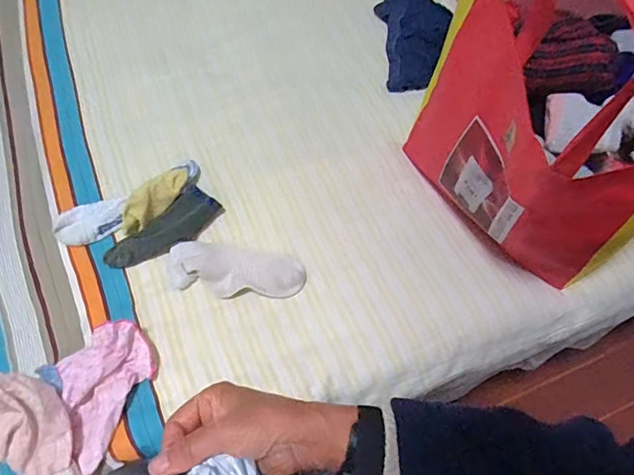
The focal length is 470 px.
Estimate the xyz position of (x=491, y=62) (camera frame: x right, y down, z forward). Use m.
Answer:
(0.162, -0.163, 0.439)

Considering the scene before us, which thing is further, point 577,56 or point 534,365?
point 534,365

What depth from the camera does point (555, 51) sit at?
45.2cm

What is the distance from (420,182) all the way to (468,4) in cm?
24.6

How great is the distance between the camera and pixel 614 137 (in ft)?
1.440

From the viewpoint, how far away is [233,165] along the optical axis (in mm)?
655

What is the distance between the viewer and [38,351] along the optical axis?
1.841 ft

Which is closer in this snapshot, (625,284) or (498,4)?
(498,4)

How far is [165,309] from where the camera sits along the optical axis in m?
0.576

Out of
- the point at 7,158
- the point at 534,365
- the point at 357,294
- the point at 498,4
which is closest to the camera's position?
the point at 498,4

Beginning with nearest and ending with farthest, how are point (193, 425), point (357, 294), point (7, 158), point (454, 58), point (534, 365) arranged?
point (193, 425) → point (454, 58) → point (357, 294) → point (7, 158) → point (534, 365)

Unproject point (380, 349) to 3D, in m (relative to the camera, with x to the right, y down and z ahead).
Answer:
(0.074, 0.130, 0.550)

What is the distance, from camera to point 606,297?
612mm

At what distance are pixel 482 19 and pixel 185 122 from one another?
1.384 ft

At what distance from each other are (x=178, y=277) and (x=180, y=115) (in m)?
0.251

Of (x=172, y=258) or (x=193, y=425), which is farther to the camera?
(x=172, y=258)

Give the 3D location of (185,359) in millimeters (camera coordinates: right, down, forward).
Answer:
(-151, 141, 544)

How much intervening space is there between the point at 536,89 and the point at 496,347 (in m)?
0.301

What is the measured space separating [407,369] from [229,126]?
41.2 centimetres

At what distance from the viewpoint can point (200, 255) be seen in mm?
598

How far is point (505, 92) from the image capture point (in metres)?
0.423

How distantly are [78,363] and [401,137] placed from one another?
50.4 cm

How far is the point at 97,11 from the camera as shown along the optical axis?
75.5 centimetres
